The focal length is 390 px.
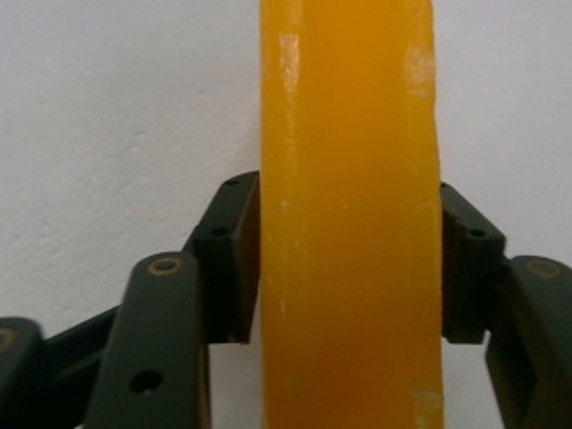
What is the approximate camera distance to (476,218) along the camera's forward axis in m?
0.082

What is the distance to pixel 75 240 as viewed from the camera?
0.126 metres

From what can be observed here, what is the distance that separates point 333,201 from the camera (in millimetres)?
71

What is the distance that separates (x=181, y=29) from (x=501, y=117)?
0.372 ft

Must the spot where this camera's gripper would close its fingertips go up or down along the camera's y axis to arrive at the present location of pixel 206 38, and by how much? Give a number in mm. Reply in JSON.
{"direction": "up", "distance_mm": 54}

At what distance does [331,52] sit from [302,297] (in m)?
0.045

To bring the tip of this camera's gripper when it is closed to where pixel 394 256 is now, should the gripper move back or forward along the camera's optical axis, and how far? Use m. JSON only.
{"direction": "back", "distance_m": 0.037}

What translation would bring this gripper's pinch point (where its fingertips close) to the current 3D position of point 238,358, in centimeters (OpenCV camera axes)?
(-2.6, 5.0, 1.5)

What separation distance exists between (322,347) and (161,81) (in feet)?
0.336

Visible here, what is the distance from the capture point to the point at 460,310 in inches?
3.15

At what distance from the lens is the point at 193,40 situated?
0.131 m

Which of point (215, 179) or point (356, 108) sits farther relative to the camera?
point (215, 179)

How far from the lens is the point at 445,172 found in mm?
129

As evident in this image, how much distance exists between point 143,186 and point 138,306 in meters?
0.070

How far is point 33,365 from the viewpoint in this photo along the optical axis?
2.31 inches

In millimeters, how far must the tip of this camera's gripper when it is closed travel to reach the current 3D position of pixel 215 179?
40

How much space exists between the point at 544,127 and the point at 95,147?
0.499 feet

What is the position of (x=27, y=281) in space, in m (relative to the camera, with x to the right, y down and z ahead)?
(-0.080, 0.021, 0.124)

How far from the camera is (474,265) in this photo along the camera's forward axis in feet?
0.252

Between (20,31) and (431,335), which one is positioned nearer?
(431,335)

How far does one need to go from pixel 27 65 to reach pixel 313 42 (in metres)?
0.107

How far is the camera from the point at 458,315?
0.264ft

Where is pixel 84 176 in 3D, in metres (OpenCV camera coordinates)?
(-0.064, -0.012, 0.127)

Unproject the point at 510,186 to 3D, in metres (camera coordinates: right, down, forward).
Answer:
(0.077, -0.010, 0.129)

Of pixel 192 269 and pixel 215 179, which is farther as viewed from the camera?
pixel 215 179
